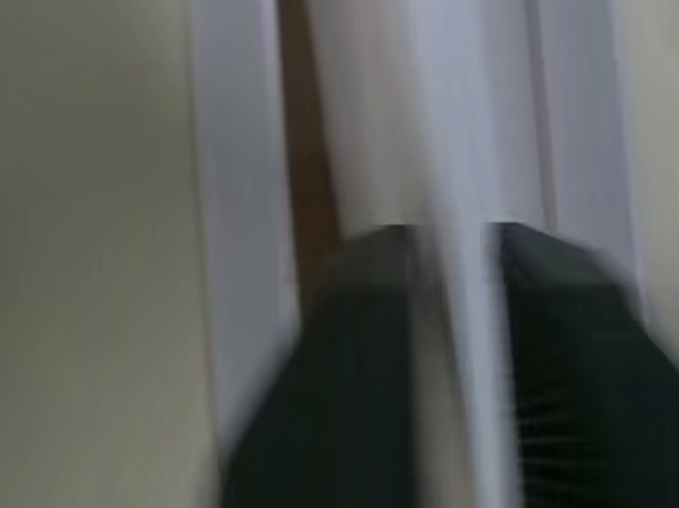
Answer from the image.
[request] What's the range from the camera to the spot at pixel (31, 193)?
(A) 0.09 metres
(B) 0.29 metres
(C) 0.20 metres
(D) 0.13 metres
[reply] D
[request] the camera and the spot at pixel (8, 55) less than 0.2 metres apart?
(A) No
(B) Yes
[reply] B
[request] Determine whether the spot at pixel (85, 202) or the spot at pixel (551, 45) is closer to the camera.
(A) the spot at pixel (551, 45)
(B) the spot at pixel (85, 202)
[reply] B
